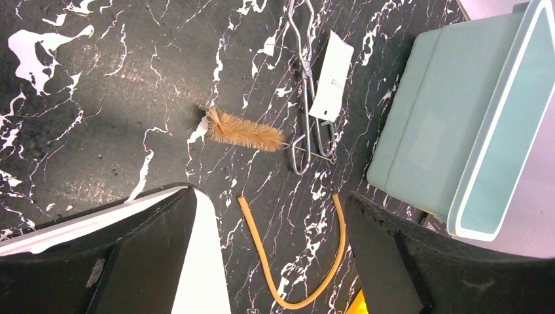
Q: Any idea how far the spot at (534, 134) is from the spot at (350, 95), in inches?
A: 12.3 in
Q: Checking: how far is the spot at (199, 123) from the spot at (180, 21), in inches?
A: 3.3 in
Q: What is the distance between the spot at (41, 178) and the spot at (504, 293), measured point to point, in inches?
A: 10.0 in
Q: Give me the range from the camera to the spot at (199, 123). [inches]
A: 10.2 in
